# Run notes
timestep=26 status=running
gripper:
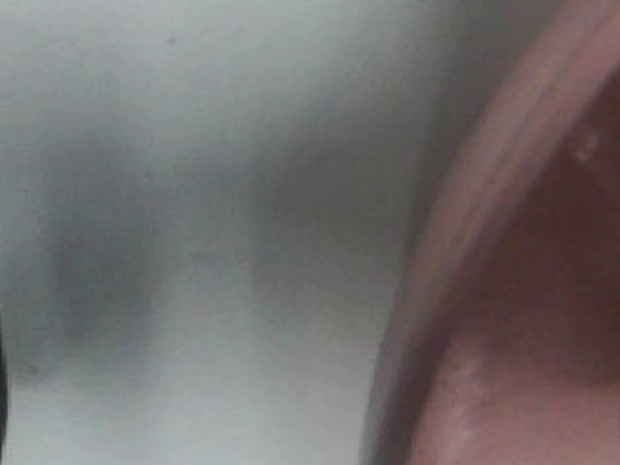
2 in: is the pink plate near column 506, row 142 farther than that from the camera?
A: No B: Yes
B

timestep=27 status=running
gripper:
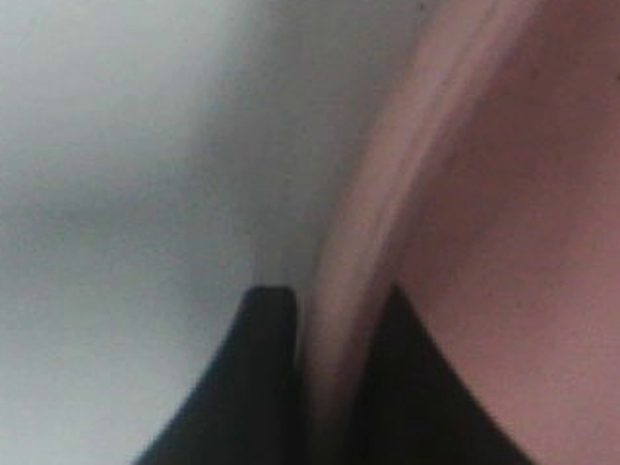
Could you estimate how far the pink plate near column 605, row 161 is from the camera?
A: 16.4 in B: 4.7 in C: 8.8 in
B

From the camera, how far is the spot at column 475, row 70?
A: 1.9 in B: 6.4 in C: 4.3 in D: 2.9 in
C

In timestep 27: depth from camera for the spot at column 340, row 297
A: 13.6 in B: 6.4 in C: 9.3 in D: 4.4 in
D

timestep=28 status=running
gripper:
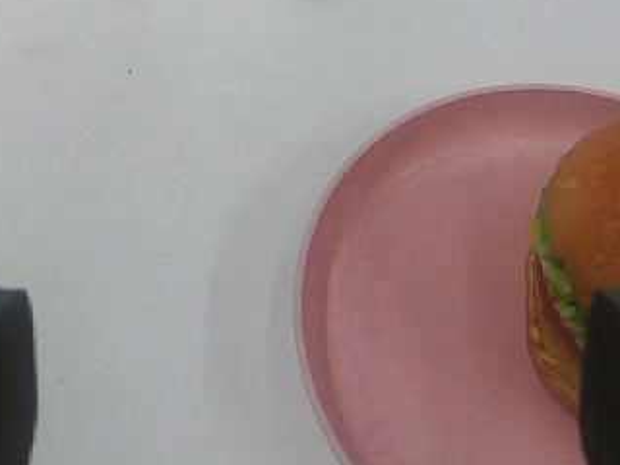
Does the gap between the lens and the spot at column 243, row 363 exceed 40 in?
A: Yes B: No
B

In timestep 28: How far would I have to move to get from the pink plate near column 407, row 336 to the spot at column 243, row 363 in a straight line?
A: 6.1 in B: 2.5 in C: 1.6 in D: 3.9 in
B

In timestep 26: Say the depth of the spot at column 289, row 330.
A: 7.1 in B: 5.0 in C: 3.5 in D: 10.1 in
B

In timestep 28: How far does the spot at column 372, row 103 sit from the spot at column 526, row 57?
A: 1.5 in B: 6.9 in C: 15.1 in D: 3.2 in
D

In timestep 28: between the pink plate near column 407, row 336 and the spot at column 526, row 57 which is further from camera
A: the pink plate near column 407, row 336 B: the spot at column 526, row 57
B

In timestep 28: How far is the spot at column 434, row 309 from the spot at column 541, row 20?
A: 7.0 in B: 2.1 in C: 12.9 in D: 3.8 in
A

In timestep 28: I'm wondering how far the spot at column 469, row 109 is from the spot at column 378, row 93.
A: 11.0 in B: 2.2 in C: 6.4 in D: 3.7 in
B

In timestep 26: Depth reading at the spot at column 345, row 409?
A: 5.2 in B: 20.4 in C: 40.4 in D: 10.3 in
A

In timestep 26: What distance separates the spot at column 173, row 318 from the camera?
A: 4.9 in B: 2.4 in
A

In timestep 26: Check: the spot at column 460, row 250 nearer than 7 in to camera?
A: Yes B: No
A

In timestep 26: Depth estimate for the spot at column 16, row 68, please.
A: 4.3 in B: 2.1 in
A

